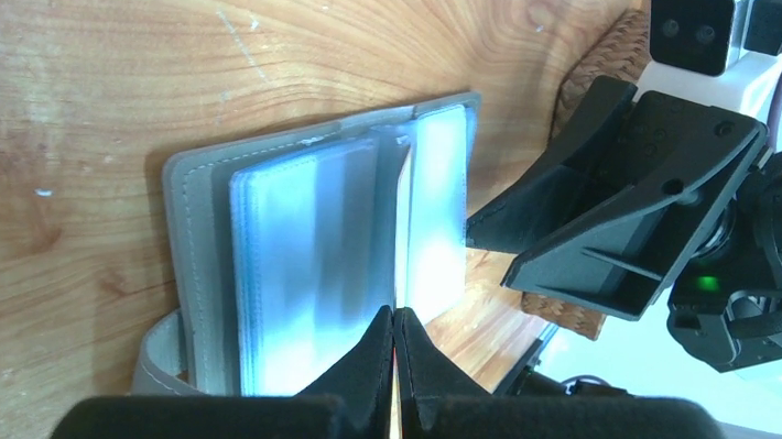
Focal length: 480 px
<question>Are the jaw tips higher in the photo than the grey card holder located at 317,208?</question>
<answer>no</answer>
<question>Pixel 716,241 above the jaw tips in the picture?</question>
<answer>yes</answer>
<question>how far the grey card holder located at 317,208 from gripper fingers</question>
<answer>0.040 m</answer>
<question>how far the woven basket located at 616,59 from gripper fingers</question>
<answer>0.312 m</answer>
